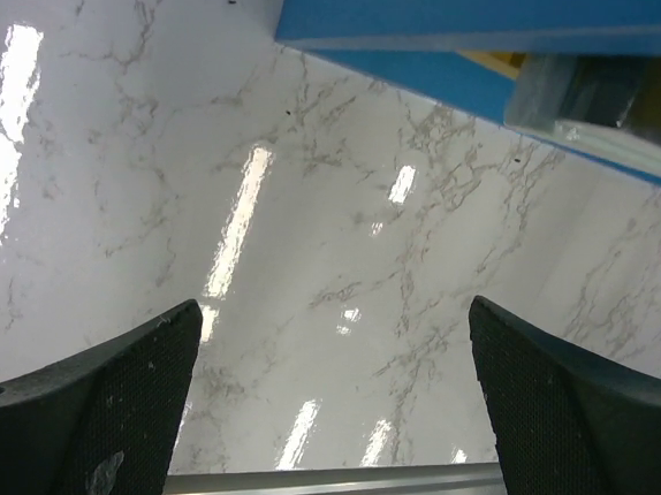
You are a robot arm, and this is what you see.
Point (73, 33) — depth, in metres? Point (73, 33) sits about 0.195 meters away.
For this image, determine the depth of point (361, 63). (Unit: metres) About 0.244 meters from the camera.
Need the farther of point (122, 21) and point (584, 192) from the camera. My answer is point (584, 192).
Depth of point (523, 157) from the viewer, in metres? Its depth is about 0.329 meters.
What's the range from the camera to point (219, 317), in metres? That's 0.276 meters.
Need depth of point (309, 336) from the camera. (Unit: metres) Approximately 0.310 meters.
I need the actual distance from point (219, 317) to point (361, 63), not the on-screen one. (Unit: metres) I get 0.168 meters.
